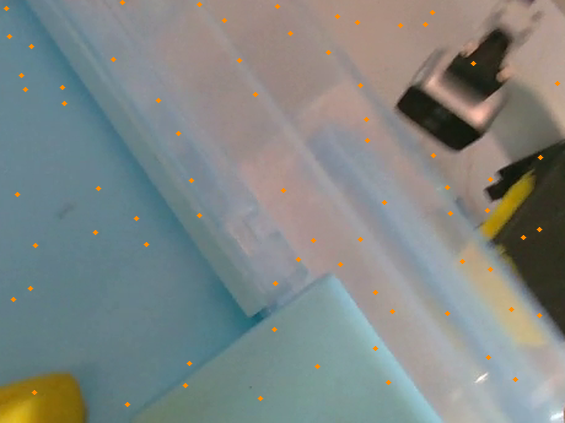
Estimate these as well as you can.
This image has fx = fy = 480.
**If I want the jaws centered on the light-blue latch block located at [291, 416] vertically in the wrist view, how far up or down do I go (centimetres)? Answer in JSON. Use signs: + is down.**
{"down_cm": 1.0}

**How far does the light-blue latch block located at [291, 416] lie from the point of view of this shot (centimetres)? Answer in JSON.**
{"value_cm": 10.2}

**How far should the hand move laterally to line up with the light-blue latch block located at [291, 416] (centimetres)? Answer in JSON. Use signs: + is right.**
{"right_cm": -0.7}

